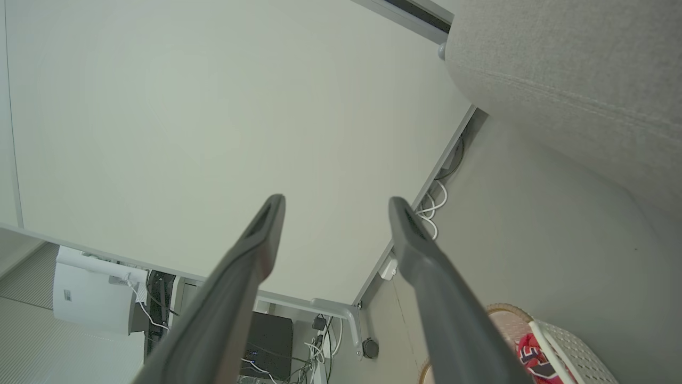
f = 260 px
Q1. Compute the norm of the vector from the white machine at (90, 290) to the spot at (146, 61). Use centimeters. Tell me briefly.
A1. About 92.3 centimetres apart.

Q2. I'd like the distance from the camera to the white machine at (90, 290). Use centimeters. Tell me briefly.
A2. Roughly 95.1 centimetres from the viewpoint.

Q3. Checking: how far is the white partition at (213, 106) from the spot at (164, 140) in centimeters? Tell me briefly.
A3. About 17.4 centimetres, straight-line.

